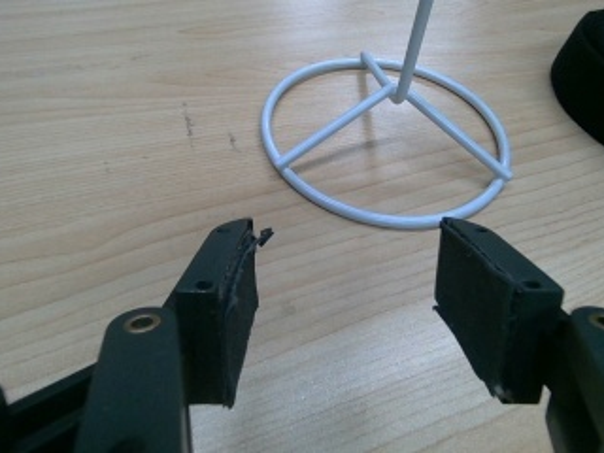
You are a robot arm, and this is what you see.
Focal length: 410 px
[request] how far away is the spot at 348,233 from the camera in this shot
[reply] 18.7 cm
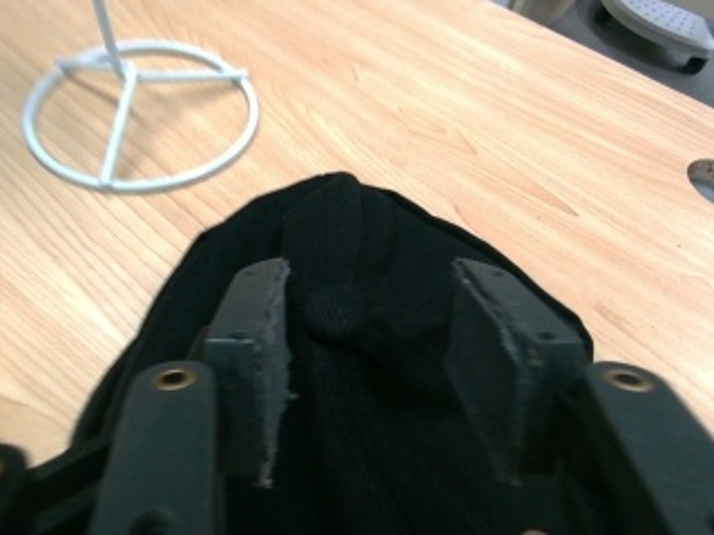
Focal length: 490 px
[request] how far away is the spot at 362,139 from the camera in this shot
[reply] 30.5 cm
